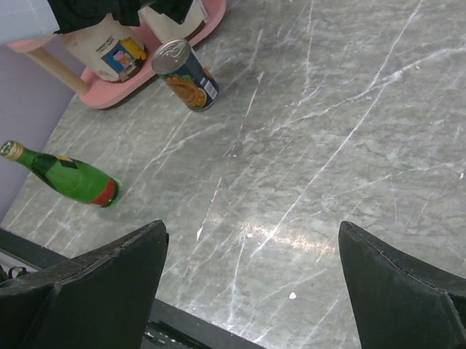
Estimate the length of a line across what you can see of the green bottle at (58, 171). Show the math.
True size ≈ 5.4 cm
Edges: (52, 187), (65, 157)
Size in pixels = √((65 − 52)² + (187 − 157)²) = 33 px
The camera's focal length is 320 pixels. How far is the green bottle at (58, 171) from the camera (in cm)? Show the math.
Distance from the camera = focal length × true size ÷ size in pixels = 320 × 5.4 ÷ 33 = 52.4 cm
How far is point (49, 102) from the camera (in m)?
0.758
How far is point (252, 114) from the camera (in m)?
0.551
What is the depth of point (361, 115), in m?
0.476
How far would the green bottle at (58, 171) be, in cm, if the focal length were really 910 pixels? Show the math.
Distance from the camera = focal length × true size ÷ size in pixels = 910 × 5.4 ÷ 33 = 148.9 cm
